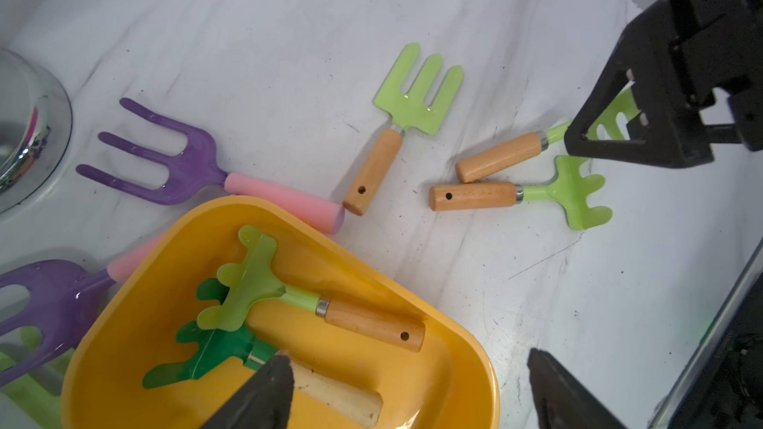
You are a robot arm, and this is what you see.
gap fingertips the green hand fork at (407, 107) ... 23 centimeters
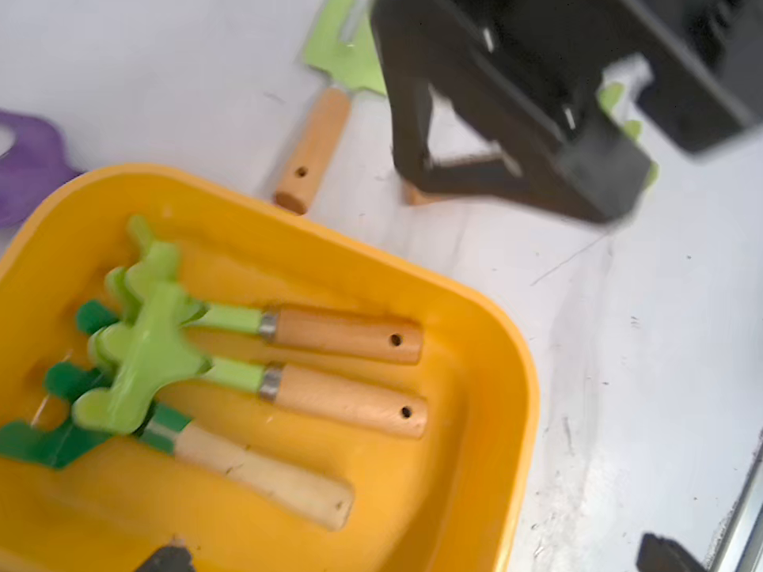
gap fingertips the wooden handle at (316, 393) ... 18 centimeters
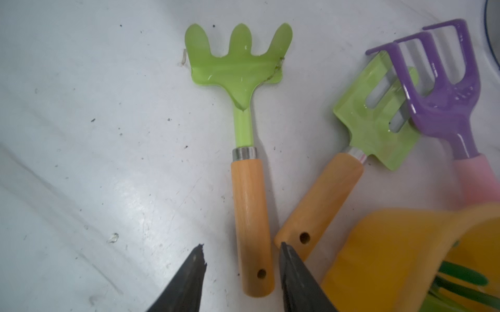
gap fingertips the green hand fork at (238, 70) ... 12 centimeters
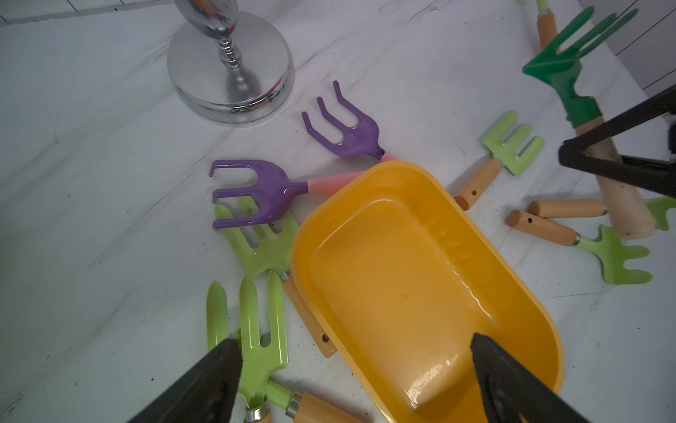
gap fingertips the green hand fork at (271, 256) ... 17 centimeters
